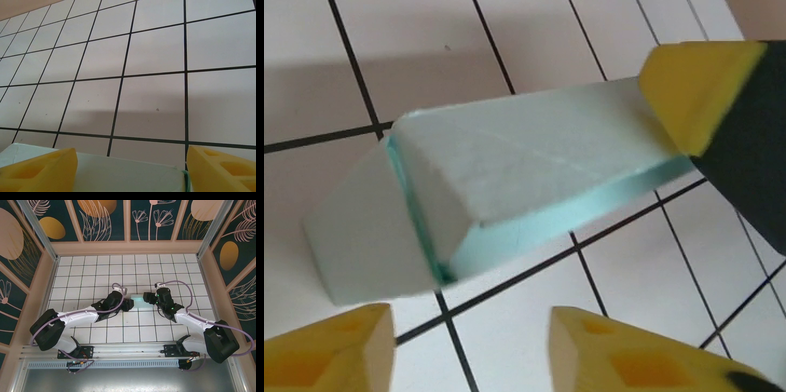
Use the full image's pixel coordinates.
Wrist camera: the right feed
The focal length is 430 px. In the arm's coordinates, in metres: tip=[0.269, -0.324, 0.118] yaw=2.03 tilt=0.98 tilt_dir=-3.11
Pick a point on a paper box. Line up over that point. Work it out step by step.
Paper box: at (521, 179)
Going straight down, the gripper lands at: (334, 337)
Error right in the picture ≈ 0.004 m
Error up in the picture ≈ 0.031 m
Picture right, in the arm's axes = (cos(yaw), sin(yaw)) = (cos(2.03), sin(2.03)) = (-0.443, 0.896)
Picture up, in the arm's axes = (-sin(yaw), cos(yaw)) = (-0.896, -0.443)
Move = error right × picture right + error up × picture up = 0.004 × (-0.443, 0.896) + 0.031 × (-0.896, -0.443) = (-0.030, -0.010) m
Goal = tip + move = (0.269, -0.324) + (-0.030, -0.010) = (0.239, -0.334) m
Length of the move = √((-0.030)² + (-0.010)²) = 0.032 m
Already lined up (within 0.02 m)? 0.032 ≥ 0.02, so no
